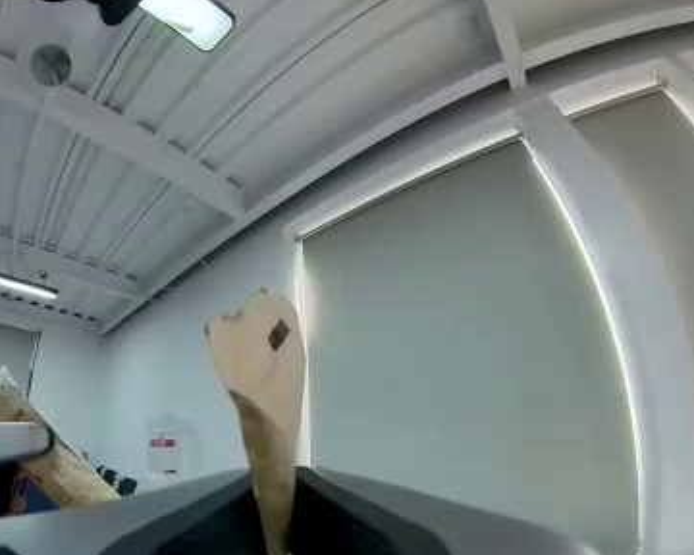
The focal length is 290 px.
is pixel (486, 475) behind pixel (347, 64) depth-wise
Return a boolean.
False
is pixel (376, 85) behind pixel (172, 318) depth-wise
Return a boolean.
False
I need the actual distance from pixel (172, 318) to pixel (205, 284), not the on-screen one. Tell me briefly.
Straight line: 2.1 ft.
